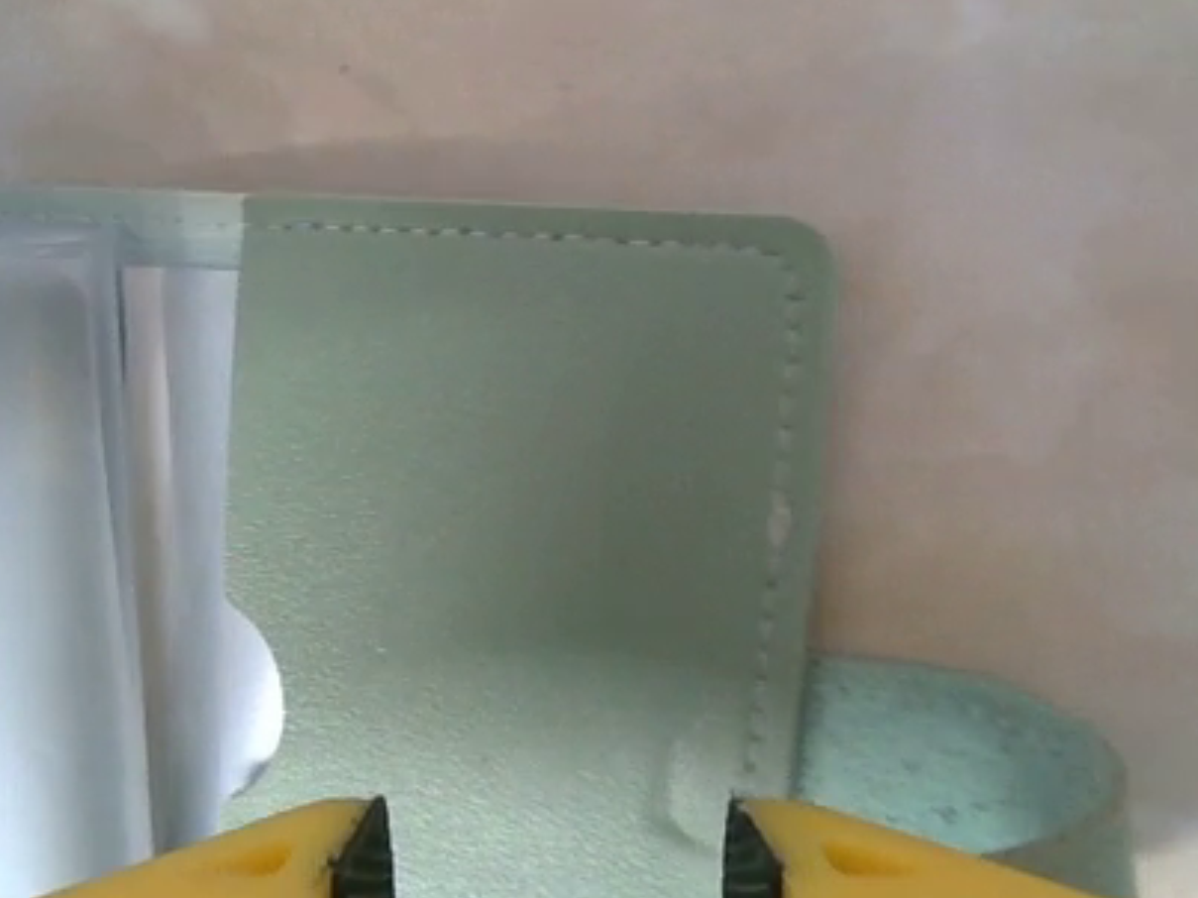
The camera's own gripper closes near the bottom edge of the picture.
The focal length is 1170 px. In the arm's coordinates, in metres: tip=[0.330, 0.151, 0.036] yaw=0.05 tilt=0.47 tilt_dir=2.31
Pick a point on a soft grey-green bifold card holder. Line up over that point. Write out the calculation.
Soft grey-green bifold card holder: pixel (524, 438)
Spot straight below the gripper: (624, 760)
Gap right in the picture ≈ -0.009 m
Gap up in the picture ≈ 0.032 m
Picture right, in the arm's axes = (cos(yaw), sin(yaw)) = (cos(0.05), sin(0.05)) = (0.999, 0.050)
Picture up, in the arm's axes = (-sin(yaw), cos(yaw)) = (-0.050, 0.999)
Move = gap right × picture right + gap up × picture up = -0.009 × (0.999, 0.050) + 0.032 × (-0.050, 0.999) = (-0.011, 0.032) m
Target = tip + move = (0.330, 0.151) + (-0.011, 0.032) = (0.319, 0.183) m
Distance to move = √((-0.011)² + 0.032²) = 0.034 m
Lined up before moving (within 0.02 m)? 0.034 ≥ 0.02, so no
